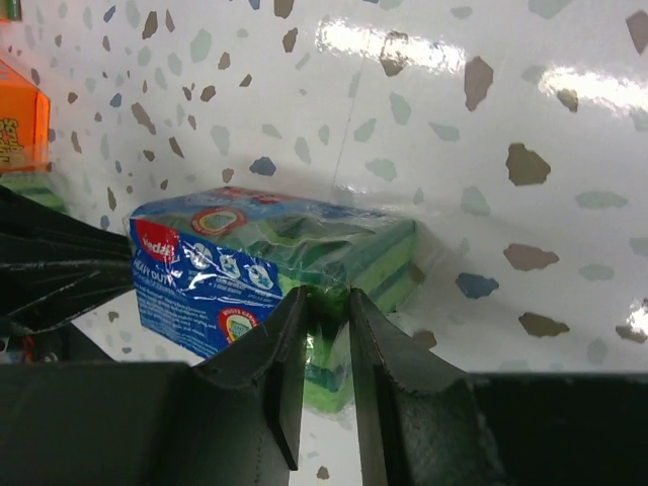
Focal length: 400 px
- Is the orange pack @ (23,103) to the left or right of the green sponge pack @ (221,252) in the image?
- left
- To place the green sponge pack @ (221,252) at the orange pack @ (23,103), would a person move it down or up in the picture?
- up
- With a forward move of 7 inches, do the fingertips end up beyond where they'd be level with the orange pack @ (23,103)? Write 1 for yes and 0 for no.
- 0
